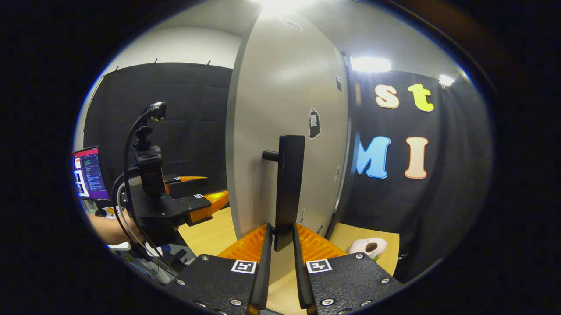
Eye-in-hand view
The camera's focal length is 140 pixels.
depth order pixel (198, 113) vs pixel (380, 122) - farther:
pixel (380, 122)
farther one between pixel (182, 104) and pixel (382, 200):
pixel (382, 200)
pixel (275, 125) to pixel (193, 166) straight line (centimetres):
70.7
lens-to-pixel (275, 125) distance (centimetres):
13.7
pixel (360, 76) depth from viewpoint (centimetres):
80.2
pixel (193, 166) depth (centimetres):
66.0
